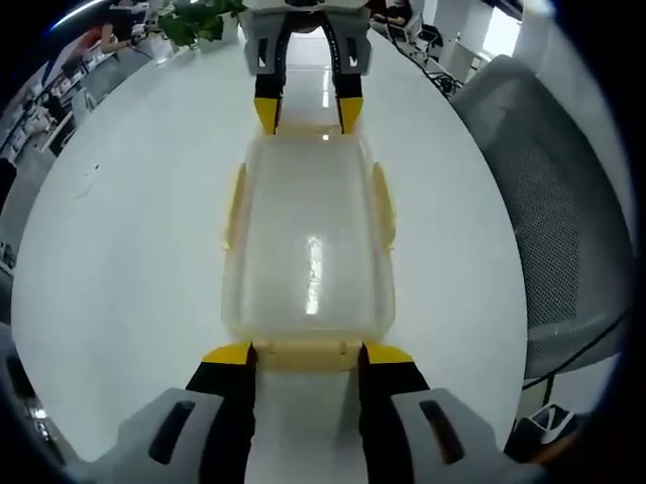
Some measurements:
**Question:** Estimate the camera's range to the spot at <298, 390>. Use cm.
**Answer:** 10.9 centimeters

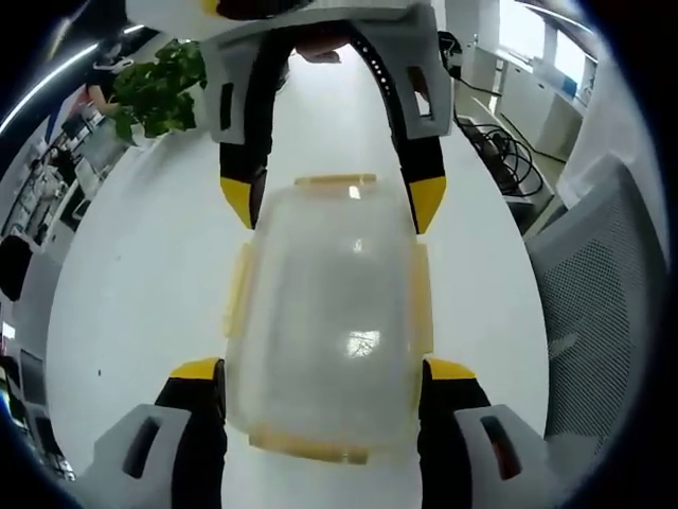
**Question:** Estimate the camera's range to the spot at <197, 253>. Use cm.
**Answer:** 24.0 centimeters

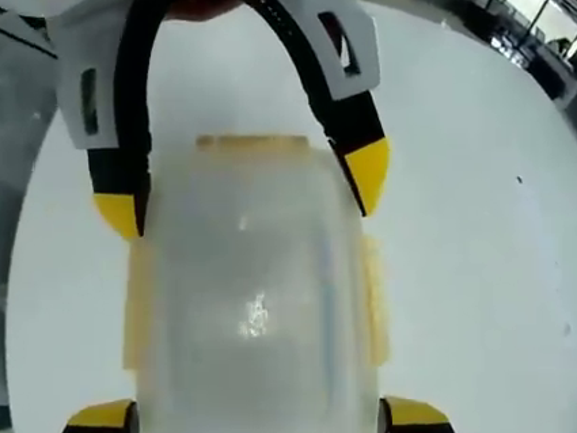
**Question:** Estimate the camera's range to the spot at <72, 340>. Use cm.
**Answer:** 15.3 centimeters

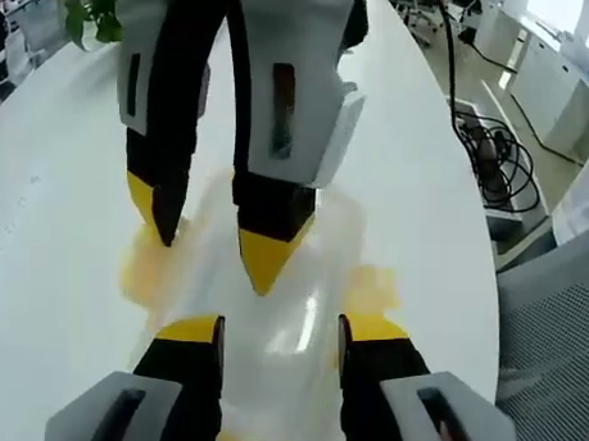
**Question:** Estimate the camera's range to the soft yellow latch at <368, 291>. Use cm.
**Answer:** 22.1 centimeters

